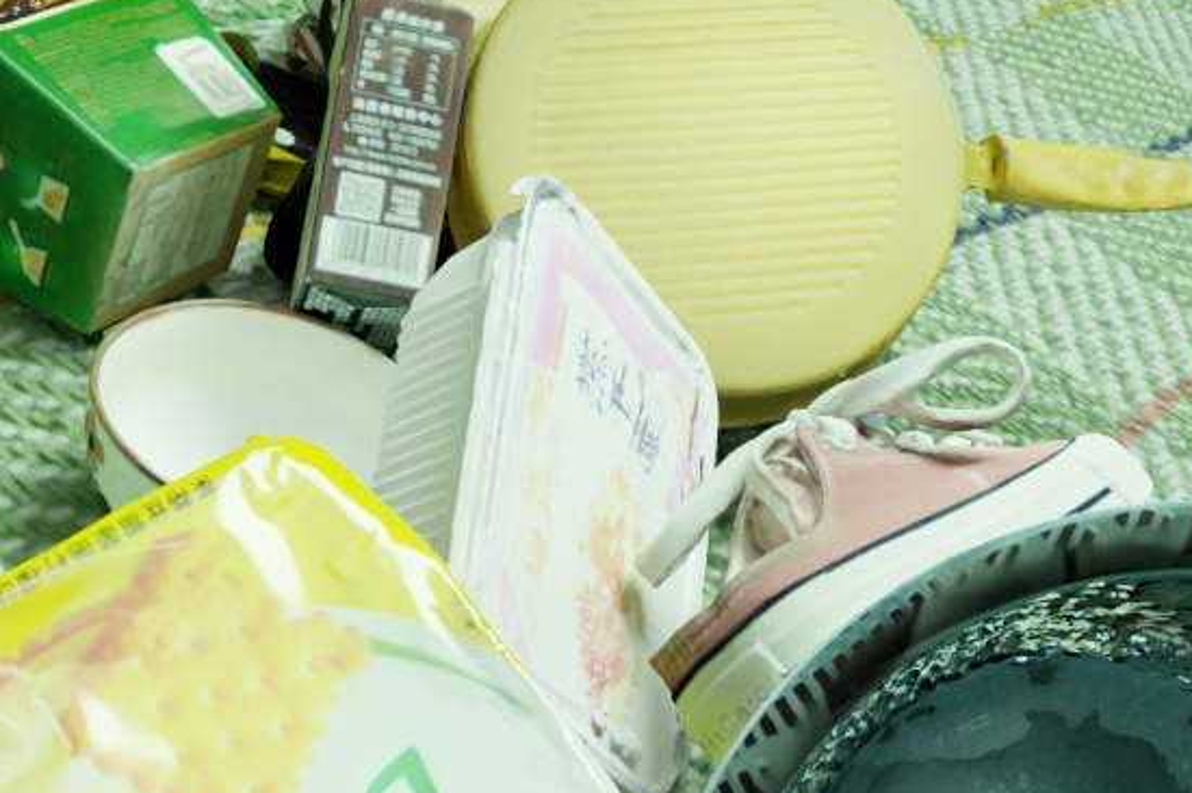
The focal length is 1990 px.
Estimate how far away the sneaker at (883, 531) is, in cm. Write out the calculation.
Opposite edges: (677, 716), (1123, 445)
Actual span across the line of sight ≈ 15.8 cm
Apparent span = √((1123 − 677)² + (716 − 445)²) = 522 px
Depth = focal length × actual span / apparent span = 1990 × 15.8 / 522 = 60.2 cm
